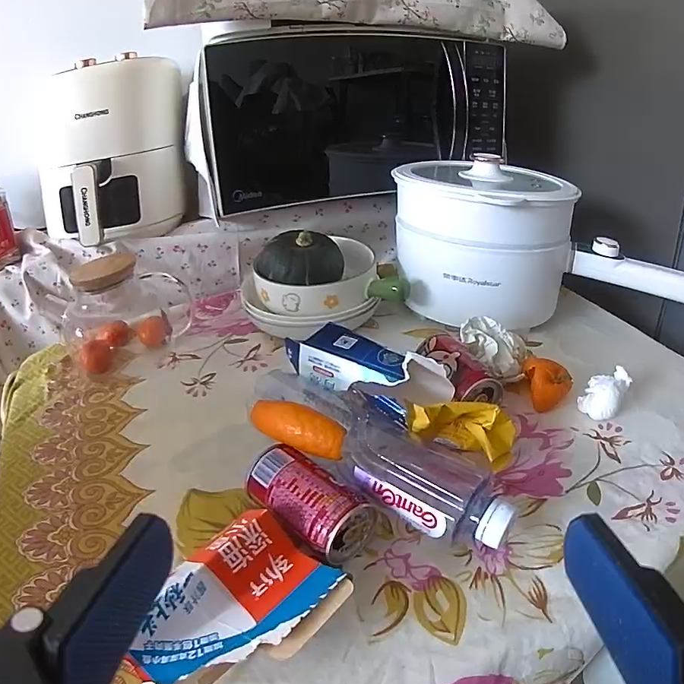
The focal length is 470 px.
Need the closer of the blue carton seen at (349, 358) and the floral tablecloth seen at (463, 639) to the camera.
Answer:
the floral tablecloth
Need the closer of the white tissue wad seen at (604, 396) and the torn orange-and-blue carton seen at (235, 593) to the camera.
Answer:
the torn orange-and-blue carton
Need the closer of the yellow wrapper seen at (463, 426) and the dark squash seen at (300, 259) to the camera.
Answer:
the yellow wrapper
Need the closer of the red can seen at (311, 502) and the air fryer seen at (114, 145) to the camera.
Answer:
the red can
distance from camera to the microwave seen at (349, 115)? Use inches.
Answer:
22.1in
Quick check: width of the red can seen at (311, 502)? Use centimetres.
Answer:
4.5cm
